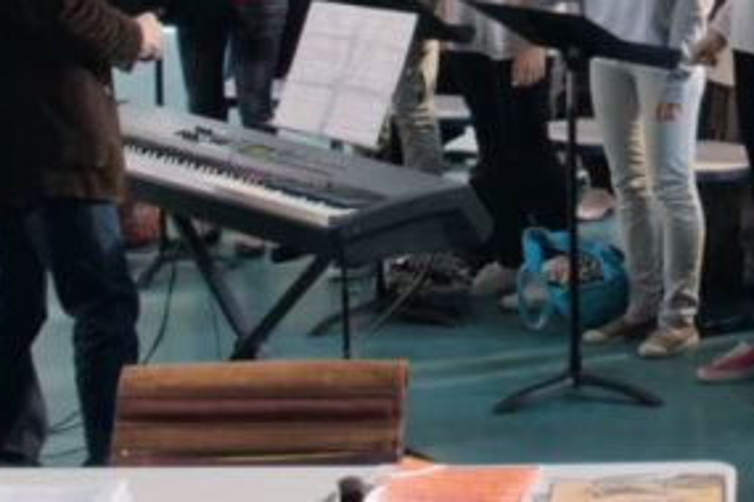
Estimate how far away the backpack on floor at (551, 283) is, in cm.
750.8
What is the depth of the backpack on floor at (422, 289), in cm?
780.5
